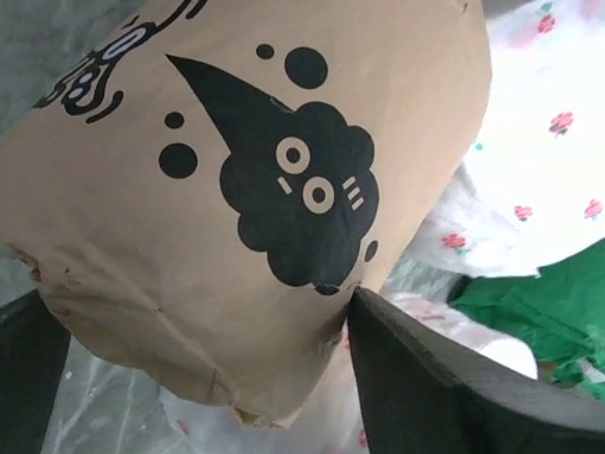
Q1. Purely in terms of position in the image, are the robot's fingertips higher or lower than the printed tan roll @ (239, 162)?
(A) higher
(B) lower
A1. (B) lower

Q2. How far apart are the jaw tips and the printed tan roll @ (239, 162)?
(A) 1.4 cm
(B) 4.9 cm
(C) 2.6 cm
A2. (B) 4.9 cm

